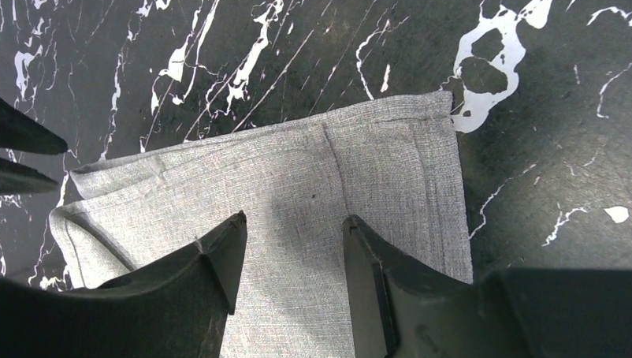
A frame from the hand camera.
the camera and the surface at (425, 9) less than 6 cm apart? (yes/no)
No.
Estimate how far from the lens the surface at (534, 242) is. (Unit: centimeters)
It's about 12.3 cm away.
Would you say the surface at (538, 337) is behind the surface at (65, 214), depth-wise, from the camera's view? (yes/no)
No.
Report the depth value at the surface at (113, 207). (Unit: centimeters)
Estimated at 23.4 cm.
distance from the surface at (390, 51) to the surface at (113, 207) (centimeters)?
approx 20.8 cm
